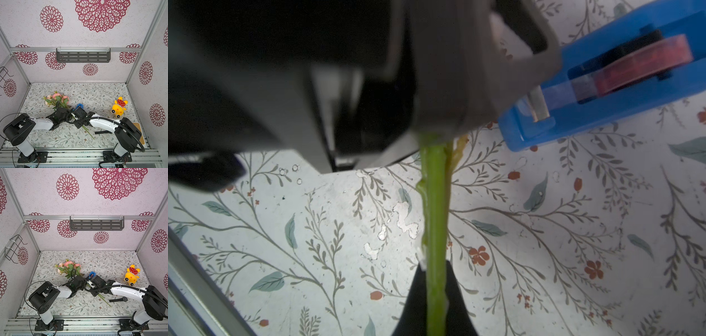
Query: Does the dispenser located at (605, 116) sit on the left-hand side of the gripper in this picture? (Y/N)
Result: N
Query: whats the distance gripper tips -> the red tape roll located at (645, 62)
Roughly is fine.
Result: 149 mm
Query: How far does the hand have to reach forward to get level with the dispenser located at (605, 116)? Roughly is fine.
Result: 52 mm
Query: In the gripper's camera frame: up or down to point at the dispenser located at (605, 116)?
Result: Up
